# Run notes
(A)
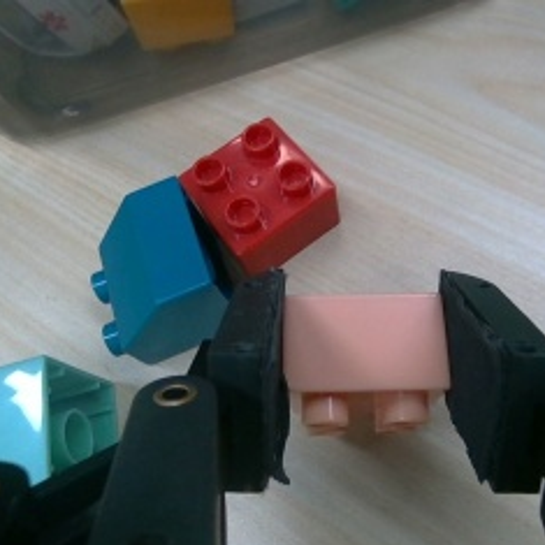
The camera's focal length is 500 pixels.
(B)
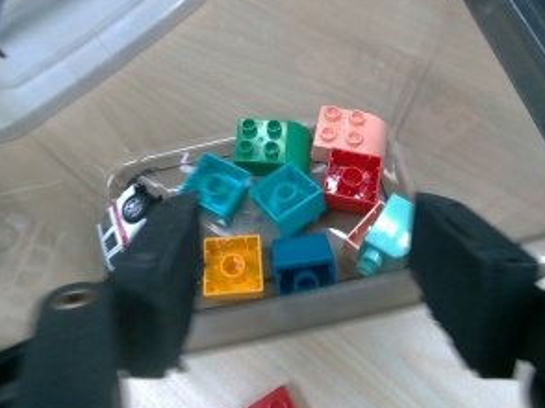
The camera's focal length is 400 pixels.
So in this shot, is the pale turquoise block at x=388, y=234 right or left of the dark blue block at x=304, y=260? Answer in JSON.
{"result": "right"}
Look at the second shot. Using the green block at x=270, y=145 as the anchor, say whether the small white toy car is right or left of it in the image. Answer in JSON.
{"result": "left"}
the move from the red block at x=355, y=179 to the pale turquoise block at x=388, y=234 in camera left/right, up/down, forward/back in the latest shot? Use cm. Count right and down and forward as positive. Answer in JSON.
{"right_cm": 0.5, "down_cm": 2.9, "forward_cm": -5.2}
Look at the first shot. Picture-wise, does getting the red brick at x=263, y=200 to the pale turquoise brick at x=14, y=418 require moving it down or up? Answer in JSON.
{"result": "down"}
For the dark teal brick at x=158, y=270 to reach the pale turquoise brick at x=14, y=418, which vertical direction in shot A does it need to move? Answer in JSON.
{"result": "down"}
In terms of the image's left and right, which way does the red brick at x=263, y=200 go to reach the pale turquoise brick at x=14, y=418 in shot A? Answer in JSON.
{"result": "left"}
